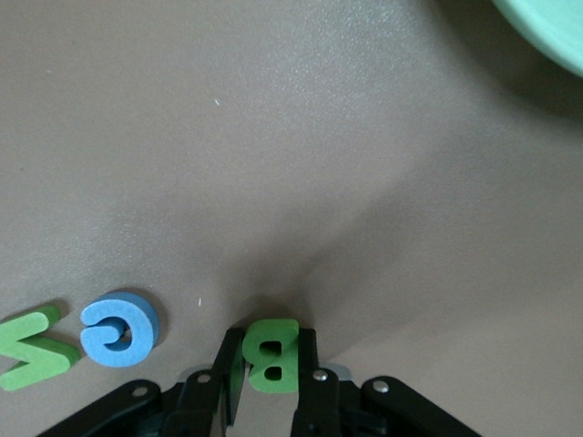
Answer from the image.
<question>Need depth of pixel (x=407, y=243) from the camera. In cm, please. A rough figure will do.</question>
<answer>Looks like 15 cm.</answer>
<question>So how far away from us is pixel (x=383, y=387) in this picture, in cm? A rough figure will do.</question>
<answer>The camera is 11 cm from pixel (x=383, y=387).</answer>
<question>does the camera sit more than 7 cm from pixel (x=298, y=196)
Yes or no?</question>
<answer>Yes.</answer>
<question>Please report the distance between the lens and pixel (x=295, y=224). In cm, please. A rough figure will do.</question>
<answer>It's about 15 cm away.</answer>
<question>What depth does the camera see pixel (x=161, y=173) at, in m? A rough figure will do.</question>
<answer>Depth: 0.14 m.</answer>
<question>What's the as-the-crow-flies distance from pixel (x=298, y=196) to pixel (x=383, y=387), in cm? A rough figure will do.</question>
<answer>Close to 8 cm.</answer>
